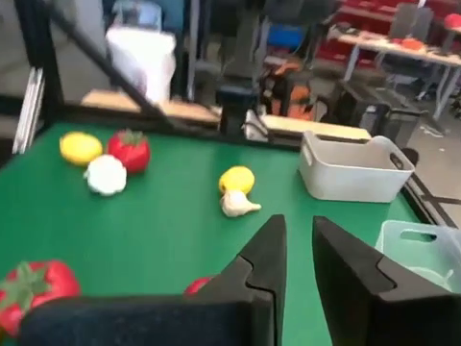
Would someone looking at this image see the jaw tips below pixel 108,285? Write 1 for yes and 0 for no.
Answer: 0.
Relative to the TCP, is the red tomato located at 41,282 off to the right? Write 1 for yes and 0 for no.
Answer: 0
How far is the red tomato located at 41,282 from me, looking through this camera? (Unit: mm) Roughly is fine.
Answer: 283 mm, roughly.
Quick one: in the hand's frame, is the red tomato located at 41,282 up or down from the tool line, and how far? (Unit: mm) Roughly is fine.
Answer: About 135 mm down.
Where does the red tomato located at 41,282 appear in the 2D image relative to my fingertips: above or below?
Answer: The red tomato located at 41,282 appears below the fingertips in the 2D image.
